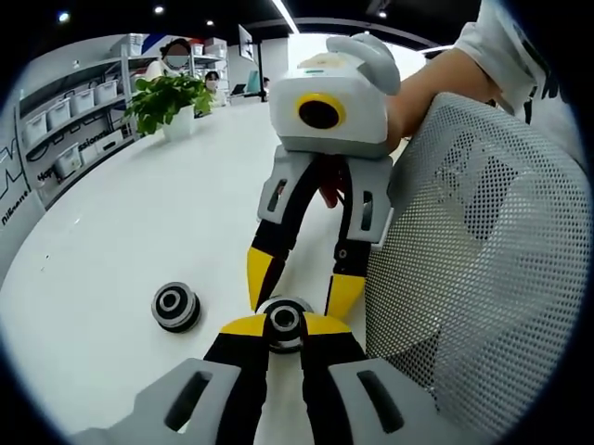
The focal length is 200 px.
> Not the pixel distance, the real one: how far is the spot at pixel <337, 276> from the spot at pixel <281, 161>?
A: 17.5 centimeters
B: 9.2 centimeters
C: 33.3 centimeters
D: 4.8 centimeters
B
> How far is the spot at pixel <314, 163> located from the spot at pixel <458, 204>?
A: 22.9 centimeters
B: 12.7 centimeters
B
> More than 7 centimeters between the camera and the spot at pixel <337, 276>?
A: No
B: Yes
B
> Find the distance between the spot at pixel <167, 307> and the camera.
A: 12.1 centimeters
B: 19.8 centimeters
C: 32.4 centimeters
A
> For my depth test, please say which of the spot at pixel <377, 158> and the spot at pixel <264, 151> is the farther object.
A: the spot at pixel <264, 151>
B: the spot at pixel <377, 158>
A
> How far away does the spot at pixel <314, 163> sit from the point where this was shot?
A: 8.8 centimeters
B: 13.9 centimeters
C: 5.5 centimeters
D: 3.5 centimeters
B
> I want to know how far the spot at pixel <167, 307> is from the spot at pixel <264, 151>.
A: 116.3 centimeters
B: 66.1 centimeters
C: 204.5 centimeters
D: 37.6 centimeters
D
